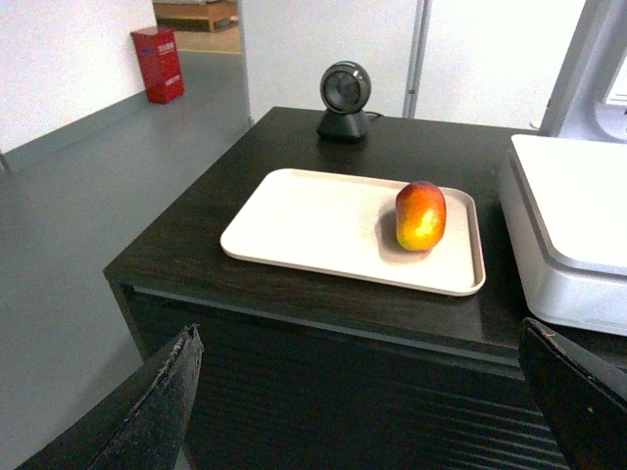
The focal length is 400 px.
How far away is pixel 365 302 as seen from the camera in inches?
15.90

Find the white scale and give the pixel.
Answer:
(573, 210)

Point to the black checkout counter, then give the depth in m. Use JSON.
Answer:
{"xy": [323, 383], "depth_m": 0.438}

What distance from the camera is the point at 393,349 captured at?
1.278 feet

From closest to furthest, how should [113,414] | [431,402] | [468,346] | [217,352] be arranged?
[113,414] < [468,346] < [431,402] < [217,352]

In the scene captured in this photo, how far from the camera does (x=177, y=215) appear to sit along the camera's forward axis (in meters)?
0.528

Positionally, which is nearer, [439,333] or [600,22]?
[439,333]

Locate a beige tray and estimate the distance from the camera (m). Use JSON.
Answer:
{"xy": [313, 220], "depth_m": 0.517}

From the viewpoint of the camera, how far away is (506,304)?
40.0 centimetres

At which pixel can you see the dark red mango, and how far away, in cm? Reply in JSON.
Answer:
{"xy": [420, 216], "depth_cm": 44.3}

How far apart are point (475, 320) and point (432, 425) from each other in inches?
5.39

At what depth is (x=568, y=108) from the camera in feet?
1.915

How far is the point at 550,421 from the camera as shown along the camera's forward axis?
3.50 inches

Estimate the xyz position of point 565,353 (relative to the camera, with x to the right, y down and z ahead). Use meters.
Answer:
(0.051, 0.023, 0.083)

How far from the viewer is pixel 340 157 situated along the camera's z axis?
26.87 inches

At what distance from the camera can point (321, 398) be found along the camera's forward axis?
1.489 feet

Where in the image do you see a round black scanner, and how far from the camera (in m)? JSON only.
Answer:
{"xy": [345, 98], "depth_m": 0.711}

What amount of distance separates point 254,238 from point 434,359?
24.9 cm

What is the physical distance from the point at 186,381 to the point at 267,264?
0.362 m

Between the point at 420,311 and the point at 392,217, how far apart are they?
166 millimetres

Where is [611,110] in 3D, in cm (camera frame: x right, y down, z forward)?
(40.5, -18.9, 54.9)

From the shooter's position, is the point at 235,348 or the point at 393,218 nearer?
the point at 235,348
